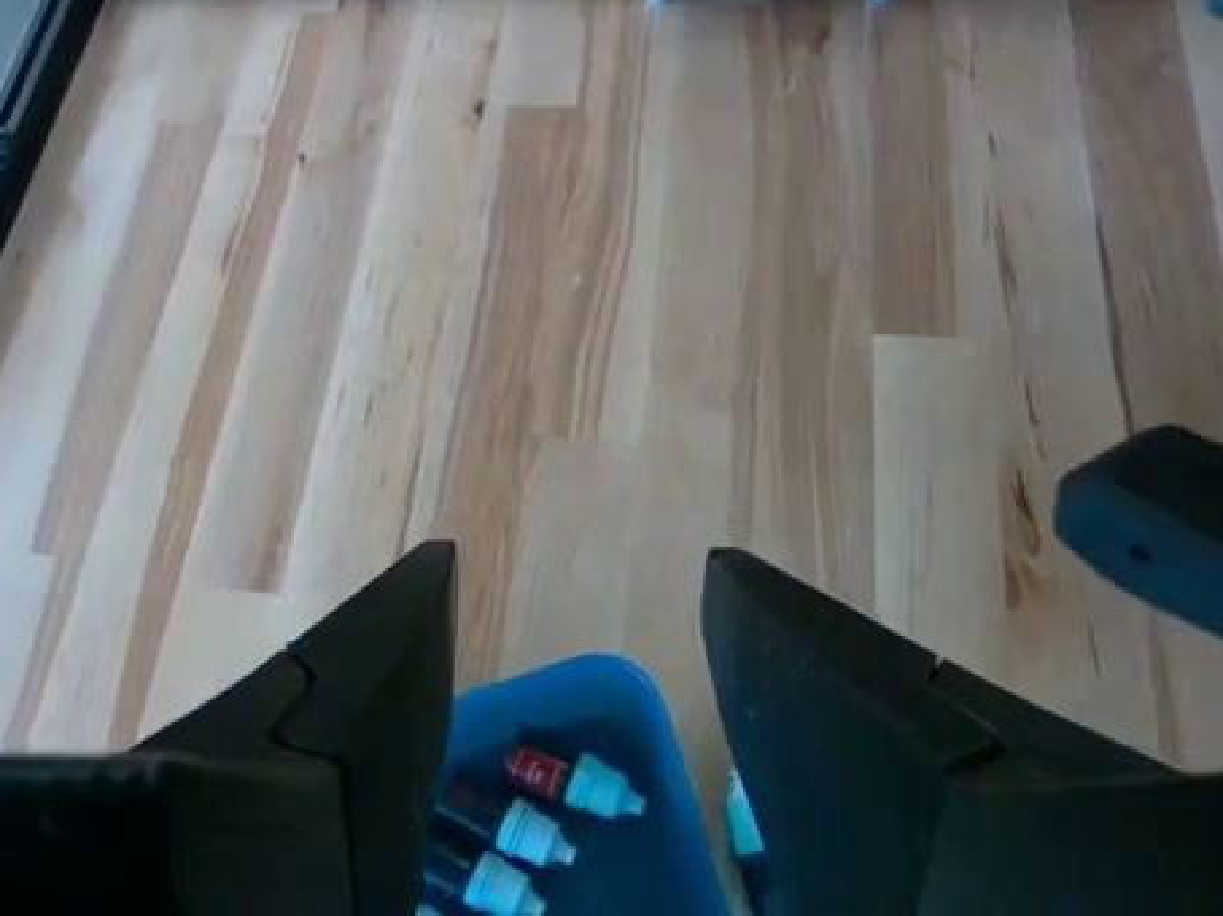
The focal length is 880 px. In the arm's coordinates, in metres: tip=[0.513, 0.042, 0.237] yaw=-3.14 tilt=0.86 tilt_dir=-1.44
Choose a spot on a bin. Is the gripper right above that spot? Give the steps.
Bin: at (580, 715)
Where the gripper would land: (644, 790)
Offset right in the image ≈ -0.019 m
Offset up in the image ≈ 0.022 m
Image right, in the arm's axes = (cos(yaw), sin(yaw)) = (cos(-3.14), sin(-3.14)) = (-1.000, -0.002)
Image up, in the arm's axes = (-sin(yaw), cos(yaw)) = (0.002, -1.000)
Move = offset right × image right + offset up × image up = -0.019 × (-1.000, -0.002) + 0.022 × (0.002, -1.000) = (0.019, -0.022) m
Goal = tip + move = (0.513, 0.042) + (0.019, -0.022) = (0.532, 0.020) m
Distance to move = √(0.019² + (-0.022)²) = 0.029 m
Lined up (within 0.02 m)? 0.029 ≥ 0.02, so no
